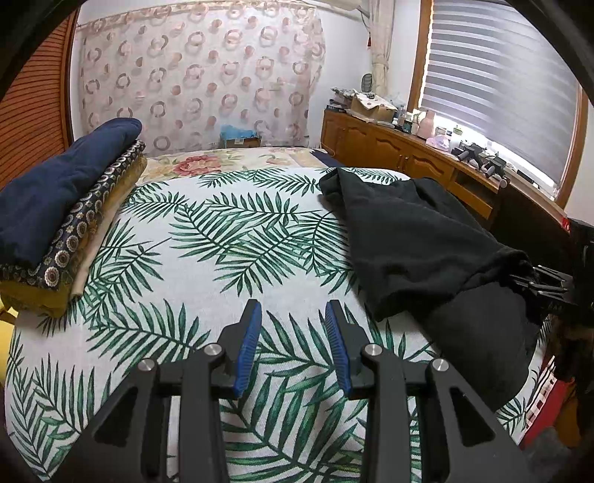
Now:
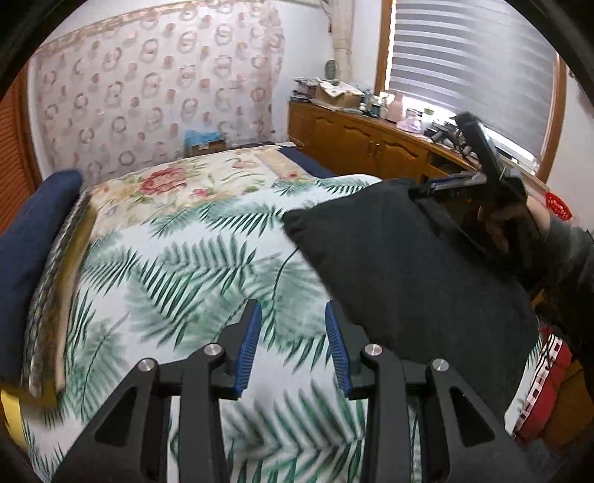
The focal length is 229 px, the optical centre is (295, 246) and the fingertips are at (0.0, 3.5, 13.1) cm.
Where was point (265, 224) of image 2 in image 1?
[306, 189]
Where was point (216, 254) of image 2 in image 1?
[262, 203]
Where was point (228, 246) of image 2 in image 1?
[273, 200]
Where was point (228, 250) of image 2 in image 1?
[273, 202]
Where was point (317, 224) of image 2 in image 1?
[353, 195]
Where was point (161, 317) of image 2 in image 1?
[204, 242]
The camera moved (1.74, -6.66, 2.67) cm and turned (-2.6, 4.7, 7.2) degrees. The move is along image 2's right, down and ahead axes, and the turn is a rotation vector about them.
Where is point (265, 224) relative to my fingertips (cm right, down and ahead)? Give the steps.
In image 1: (306, 189)
Lens distortion: small
Corrected for the turn = (306, 189) rotated by (2.6, -4.7, -7.2) degrees = (279, 178)
Shift in y = 178 - 224 = -46 px
Pixels from centre = 178 - 246 = -68 px
Depth = (focal length * move down - pixels from centre * move ahead) / shift = (229 * (-6.66) - (-68) * 2.67) / (-46) = (-1525.14 - (-181.56)) / (-46) = -1343.58 / (-46) = 29.2 cm
Right of the camera = (x - centre x) * depth / focal length = (265 - 295) * 29.2 / 229 = -3.8 cm
Down from the camera = (y - centre y) * depth / focal length = (224 - 246) * 29.2 / 229 = -2.8 cm
From the fingertips = (right, down, depth) - fingertips = (-3.8, -2.8, 29.2) - (0.0, 3.5, 13.1) = (-3.8, -6.3, 16.1) cm
Between the fingers? no
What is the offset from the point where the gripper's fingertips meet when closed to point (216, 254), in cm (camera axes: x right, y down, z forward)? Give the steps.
In image 1: (262, 203)
Lens distortion: small
Corrected for the turn = (262, 203) rotated by (2.6, -4.7, -7.2) degrees = (236, 197)
Shift in y = 197 - 254 = -57 px
Pixels from centre = 197 - 246 = -49 px
Depth = (focal length * move down - pixels from centre * move ahead) / shift = (229 * (-6.66) - (-49) * 2.67) / (-57) = (-1525.14 - (-130.83)) / (-57) = -1394.31 / (-57) = 24.5 cm
Right of the camera: about -8.8 cm
Down from the camera: about 0.9 cm
From the fingertips = (right, down, depth) - fingertips = (-8.8, 0.9, 24.5) - (0.0, 3.5, 13.1) = (-8.8, -2.6, 11.4) cm
Between the fingers? no
